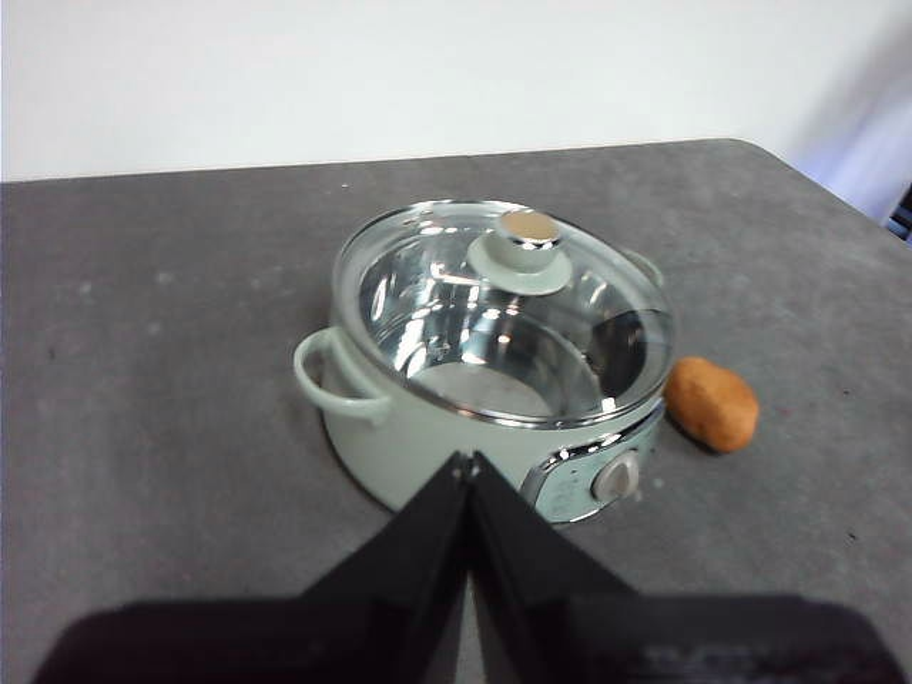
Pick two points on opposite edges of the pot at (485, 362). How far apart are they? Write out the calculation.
Physical size ~ 23.2 cm
Edge pixels: (300, 343), (668, 374)
Apparent size = sqrt((668 - 300)**2 + (374 - 343)**2) = 369 px
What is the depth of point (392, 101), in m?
0.827
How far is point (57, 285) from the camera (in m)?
0.580
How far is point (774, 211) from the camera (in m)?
0.936
